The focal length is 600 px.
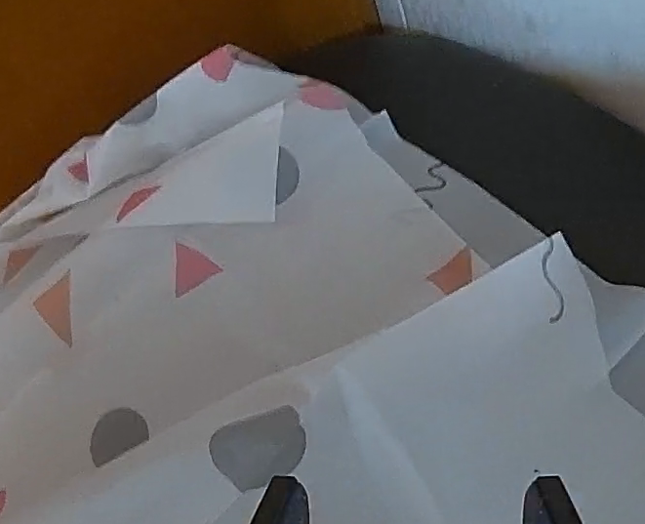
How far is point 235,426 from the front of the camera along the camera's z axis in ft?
0.558

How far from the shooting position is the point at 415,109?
0.327 m

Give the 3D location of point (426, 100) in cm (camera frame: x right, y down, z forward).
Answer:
(5.7, -9.2, 33.0)

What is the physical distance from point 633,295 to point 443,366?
0.098m

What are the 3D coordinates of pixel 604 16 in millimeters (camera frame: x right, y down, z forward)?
(141, -133, 270)

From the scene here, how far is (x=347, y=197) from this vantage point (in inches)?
11.07

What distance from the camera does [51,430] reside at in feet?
0.841

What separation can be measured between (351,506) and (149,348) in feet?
0.444

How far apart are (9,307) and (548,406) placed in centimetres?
25.2

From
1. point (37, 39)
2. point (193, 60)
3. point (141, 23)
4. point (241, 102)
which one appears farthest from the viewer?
point (193, 60)

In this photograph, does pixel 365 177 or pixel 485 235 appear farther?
pixel 365 177

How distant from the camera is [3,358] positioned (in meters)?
0.266

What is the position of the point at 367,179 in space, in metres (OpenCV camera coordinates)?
(0.021, -0.040, 0.286)

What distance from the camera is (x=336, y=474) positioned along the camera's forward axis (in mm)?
164

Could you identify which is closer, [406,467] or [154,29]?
[406,467]

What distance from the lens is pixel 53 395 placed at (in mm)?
264

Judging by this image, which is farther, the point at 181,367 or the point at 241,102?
the point at 241,102

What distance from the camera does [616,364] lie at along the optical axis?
199 millimetres

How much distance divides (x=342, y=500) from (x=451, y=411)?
0.042 metres

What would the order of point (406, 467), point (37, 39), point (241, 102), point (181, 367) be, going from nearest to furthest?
point (406, 467)
point (181, 367)
point (241, 102)
point (37, 39)

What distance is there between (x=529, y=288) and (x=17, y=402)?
0.241 m

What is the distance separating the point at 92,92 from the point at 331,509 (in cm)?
30.7

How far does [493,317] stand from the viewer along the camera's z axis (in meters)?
0.173
